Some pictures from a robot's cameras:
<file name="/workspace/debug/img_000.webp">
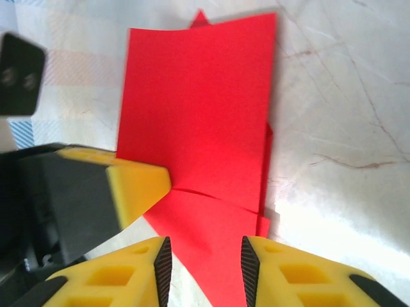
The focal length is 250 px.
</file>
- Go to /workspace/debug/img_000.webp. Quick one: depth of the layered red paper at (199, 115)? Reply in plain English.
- The camera is separated from the layered red paper at (199, 115) by 0.147 m.
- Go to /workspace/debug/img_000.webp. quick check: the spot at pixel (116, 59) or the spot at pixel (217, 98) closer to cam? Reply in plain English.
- Of the spot at pixel (116, 59) and the spot at pixel (217, 98), nearest the camera position is the spot at pixel (217, 98).
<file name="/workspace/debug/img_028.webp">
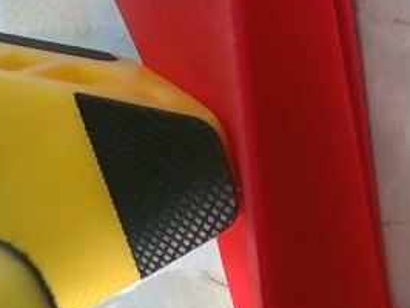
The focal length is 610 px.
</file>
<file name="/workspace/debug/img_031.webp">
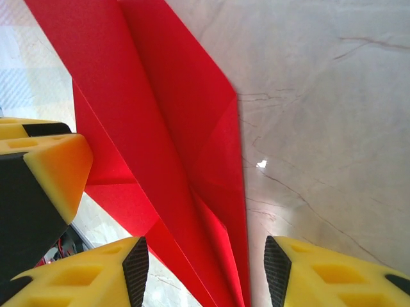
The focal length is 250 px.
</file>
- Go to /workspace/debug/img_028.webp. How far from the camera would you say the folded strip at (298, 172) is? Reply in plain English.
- The folded strip at (298, 172) is at a depth of 0.077 m.
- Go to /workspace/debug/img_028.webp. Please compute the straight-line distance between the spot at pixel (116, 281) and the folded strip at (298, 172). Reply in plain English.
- Taking depth into account, the spot at pixel (116, 281) and the folded strip at (298, 172) are 0.036 m apart.
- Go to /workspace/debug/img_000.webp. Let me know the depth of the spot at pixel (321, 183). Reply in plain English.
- The image puts the spot at pixel (321, 183) at a depth of 0.114 m.
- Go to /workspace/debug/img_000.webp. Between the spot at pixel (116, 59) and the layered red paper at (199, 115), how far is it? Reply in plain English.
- A straight line from the layered red paper at (199, 115) to the spot at pixel (116, 59) would be 0.136 m long.
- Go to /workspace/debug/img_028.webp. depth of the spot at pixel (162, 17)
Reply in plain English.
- The spot at pixel (162, 17) appears at a camera distance of 0.105 m.
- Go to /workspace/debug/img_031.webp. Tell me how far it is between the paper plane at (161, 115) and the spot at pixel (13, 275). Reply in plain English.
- The segment joining the paper plane at (161, 115) and the spot at pixel (13, 275) has a length of 0.088 m.
